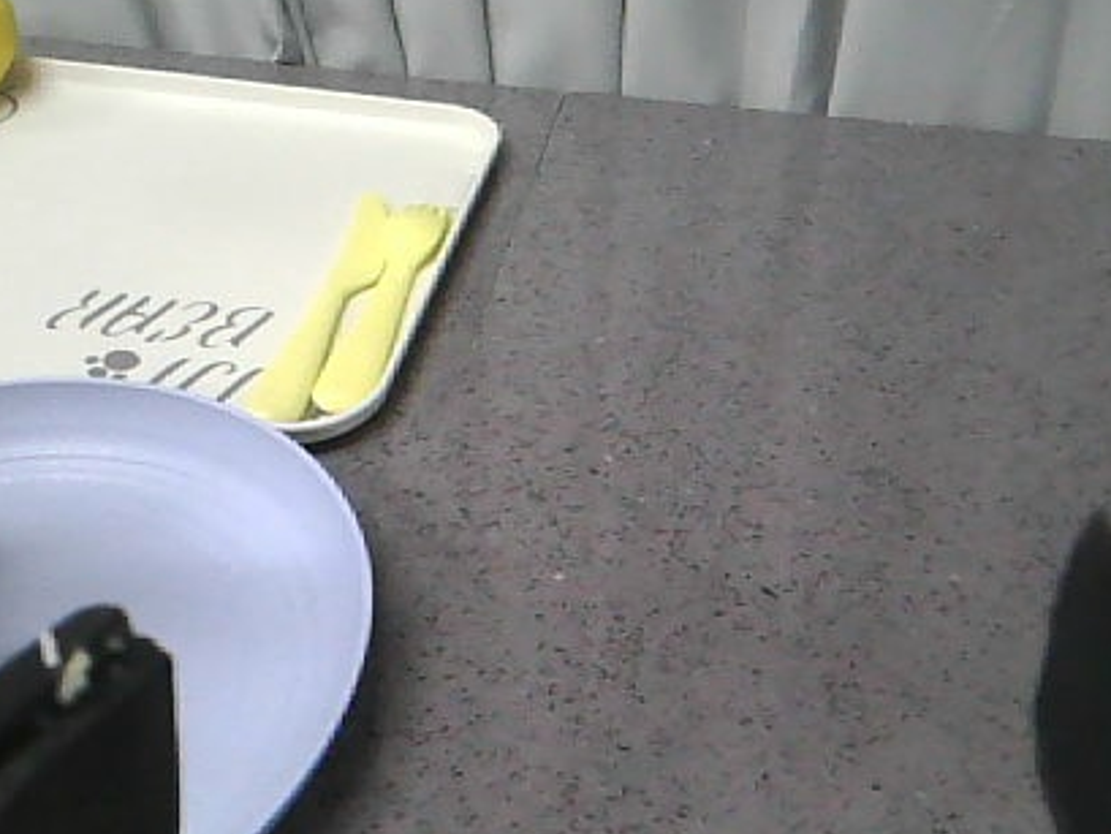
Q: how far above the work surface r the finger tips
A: I'd estimate 221mm.
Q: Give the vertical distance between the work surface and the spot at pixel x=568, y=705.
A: It's 0mm up.
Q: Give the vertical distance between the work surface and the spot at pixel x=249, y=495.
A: Its height is 17mm.
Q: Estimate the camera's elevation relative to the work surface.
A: The camera is at 313mm.
